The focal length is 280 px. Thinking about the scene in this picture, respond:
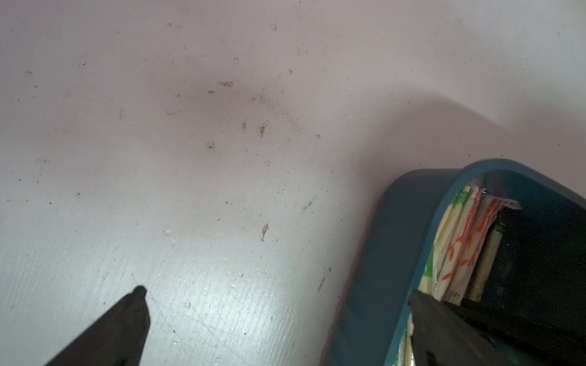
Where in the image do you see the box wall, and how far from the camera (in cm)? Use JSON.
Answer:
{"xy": [371, 273], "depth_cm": 18.4}

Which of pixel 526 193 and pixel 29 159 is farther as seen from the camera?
pixel 526 193

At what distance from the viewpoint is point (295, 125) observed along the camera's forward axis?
182mm

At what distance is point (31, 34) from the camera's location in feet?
0.427

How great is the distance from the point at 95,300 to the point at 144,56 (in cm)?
13.4

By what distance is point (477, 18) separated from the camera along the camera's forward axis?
8.72 inches

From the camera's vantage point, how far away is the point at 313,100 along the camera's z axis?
18.5cm

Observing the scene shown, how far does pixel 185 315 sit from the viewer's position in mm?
175

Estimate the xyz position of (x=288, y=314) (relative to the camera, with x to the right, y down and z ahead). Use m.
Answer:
(-0.004, 0.082, 0.197)

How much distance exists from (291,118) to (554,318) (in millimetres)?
240

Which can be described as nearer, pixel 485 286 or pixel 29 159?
pixel 29 159

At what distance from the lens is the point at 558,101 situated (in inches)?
10.18

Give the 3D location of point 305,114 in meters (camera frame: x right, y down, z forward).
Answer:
(0.007, -0.043, 0.184)

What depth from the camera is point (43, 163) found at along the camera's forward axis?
0.140 m

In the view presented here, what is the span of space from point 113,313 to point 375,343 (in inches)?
5.03

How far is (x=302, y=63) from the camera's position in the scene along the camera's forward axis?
0.179 metres

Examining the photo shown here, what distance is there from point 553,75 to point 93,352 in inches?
14.12

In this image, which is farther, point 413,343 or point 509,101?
point 509,101
